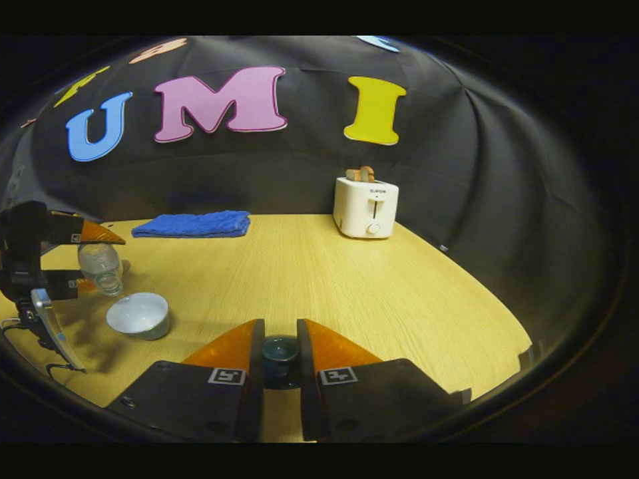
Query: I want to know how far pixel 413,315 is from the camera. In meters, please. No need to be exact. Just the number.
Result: 0.28
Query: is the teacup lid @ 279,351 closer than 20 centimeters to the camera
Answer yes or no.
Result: Yes.
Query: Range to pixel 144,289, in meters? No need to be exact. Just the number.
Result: 0.28
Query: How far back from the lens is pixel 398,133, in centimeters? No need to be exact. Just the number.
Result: 59
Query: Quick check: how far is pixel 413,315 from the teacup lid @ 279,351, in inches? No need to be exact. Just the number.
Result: 10
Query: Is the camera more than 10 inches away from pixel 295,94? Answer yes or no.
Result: Yes.
